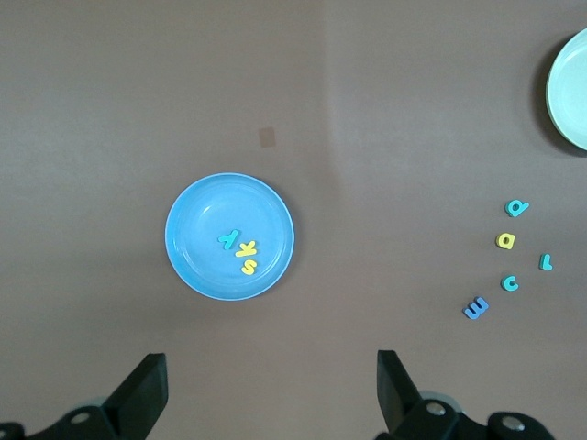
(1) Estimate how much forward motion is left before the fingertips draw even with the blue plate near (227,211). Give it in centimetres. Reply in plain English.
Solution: 40.0 cm along the approach axis.
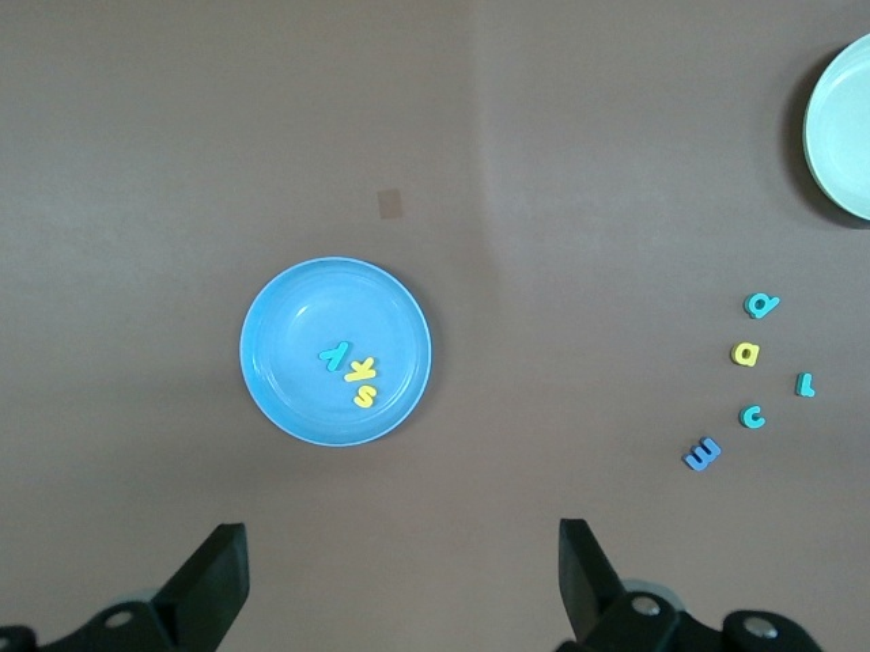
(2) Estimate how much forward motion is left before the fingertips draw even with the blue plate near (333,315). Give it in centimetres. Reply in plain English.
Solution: 40.0 cm along the approach axis.
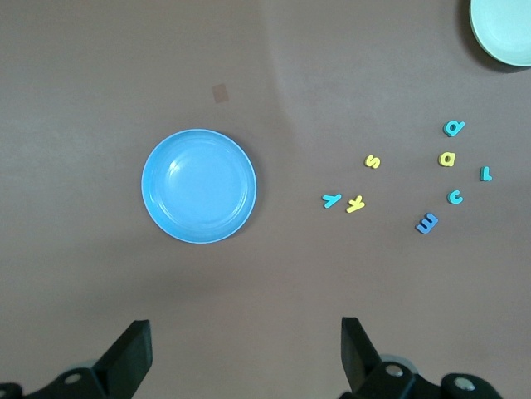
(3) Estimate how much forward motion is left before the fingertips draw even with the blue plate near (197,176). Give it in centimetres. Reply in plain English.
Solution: 41.2 cm along the approach axis.
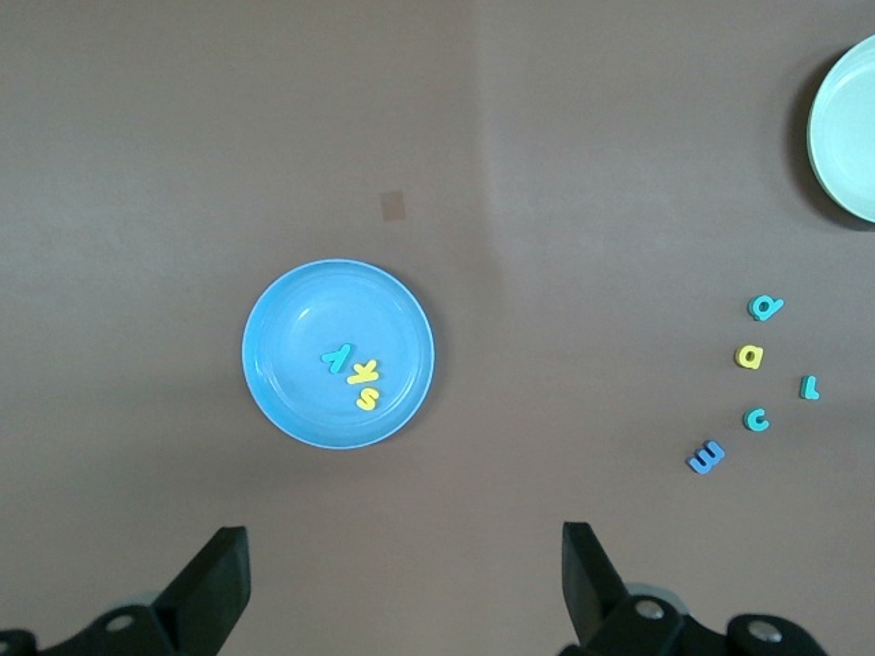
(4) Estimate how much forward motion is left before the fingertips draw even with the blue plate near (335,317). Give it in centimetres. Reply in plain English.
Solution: 40.1 cm along the approach axis.
